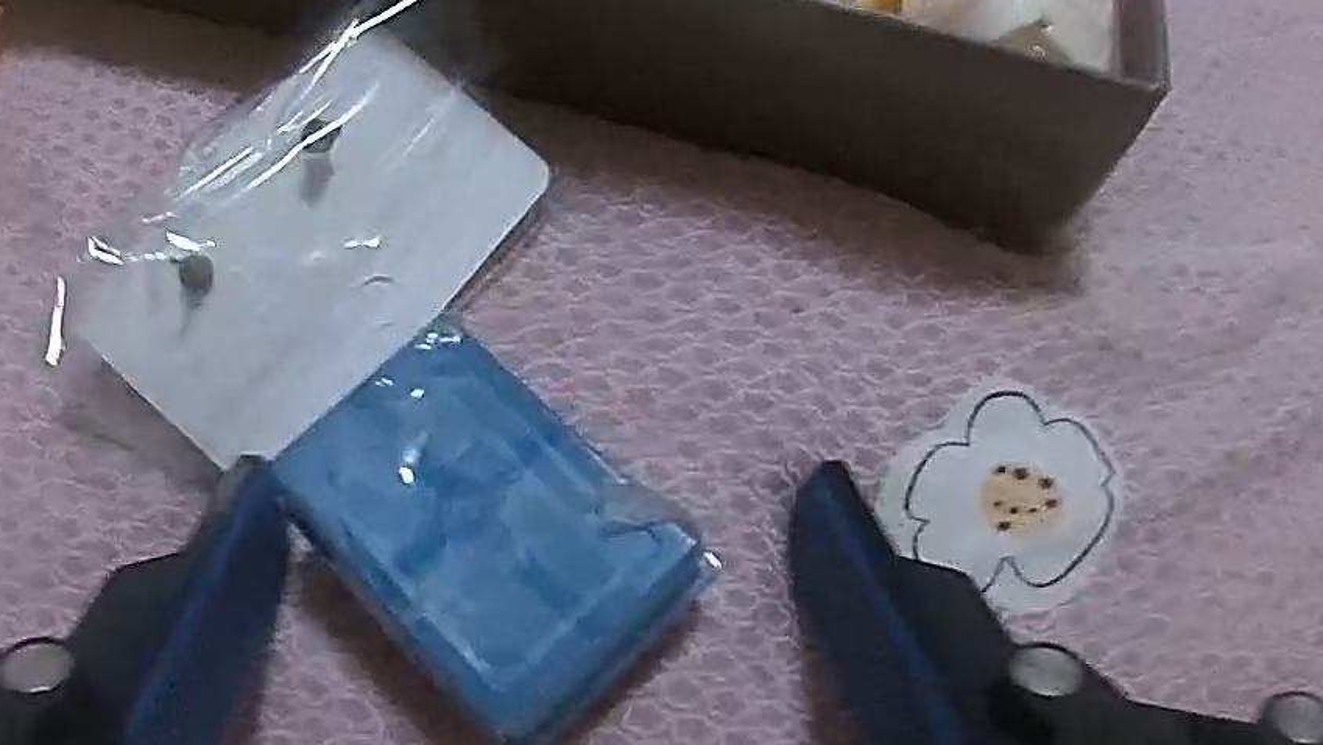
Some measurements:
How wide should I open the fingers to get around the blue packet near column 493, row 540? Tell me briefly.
About 29 mm, judging by the image.
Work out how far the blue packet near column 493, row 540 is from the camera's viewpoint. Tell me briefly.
Maybe 95 mm.
